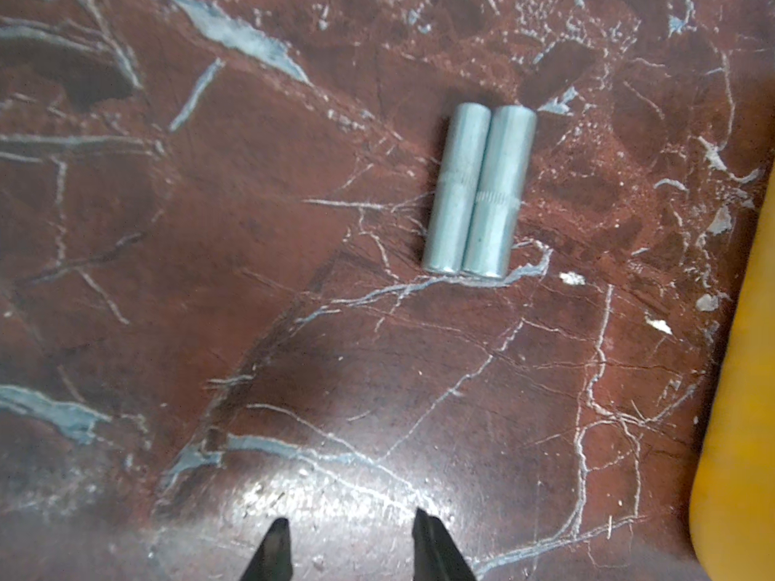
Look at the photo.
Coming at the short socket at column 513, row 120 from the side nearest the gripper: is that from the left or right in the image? left
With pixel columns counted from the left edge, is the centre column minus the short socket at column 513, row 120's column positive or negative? negative
